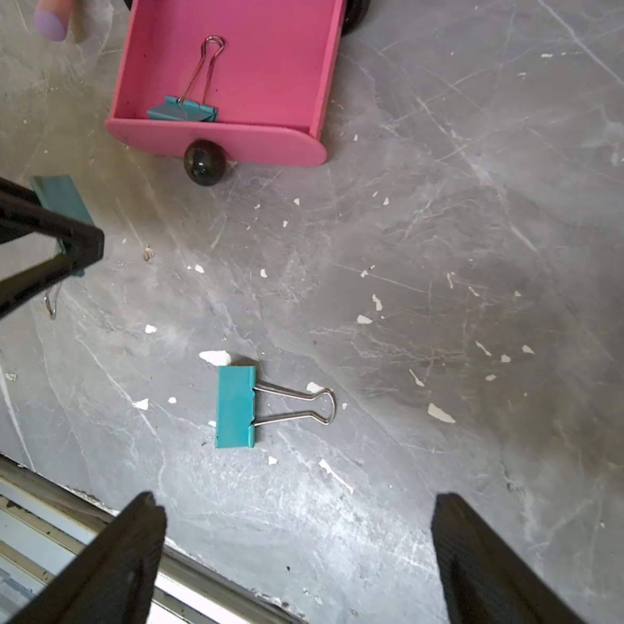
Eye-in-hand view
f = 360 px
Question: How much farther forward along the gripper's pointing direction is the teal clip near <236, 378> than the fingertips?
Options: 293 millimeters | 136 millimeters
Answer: 136 millimeters

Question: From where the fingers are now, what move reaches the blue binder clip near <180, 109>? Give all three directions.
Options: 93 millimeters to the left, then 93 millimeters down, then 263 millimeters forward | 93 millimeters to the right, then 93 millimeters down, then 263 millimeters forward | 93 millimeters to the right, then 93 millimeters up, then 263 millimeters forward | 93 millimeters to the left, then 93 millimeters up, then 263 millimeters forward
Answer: 93 millimeters to the left, then 93 millimeters up, then 263 millimeters forward

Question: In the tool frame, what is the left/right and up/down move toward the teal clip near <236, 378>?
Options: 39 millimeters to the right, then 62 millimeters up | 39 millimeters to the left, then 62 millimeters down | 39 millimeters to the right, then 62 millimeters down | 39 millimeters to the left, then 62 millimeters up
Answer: 39 millimeters to the left, then 62 millimeters down

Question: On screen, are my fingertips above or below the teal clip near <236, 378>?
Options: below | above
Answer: below

